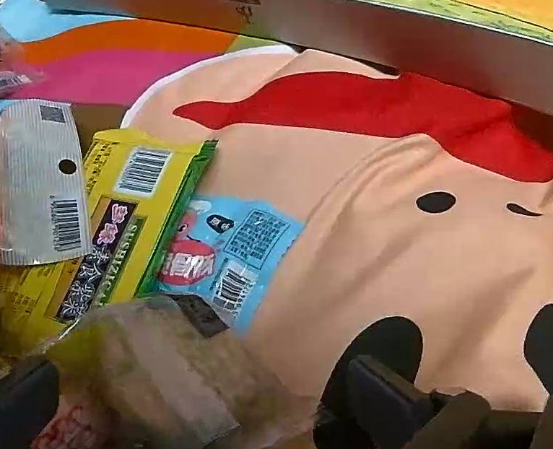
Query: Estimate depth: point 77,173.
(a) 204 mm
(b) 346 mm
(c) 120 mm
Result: (a) 204 mm
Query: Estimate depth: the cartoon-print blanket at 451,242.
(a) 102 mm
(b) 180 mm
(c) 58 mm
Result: (b) 180 mm
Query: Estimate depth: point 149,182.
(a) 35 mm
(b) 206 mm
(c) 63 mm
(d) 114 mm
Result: (b) 206 mm
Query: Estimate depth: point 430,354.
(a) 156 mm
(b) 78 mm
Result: (a) 156 mm
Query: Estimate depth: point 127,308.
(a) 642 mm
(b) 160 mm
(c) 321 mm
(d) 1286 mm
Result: (b) 160 mm
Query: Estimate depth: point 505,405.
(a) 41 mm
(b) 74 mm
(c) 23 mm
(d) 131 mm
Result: (d) 131 mm
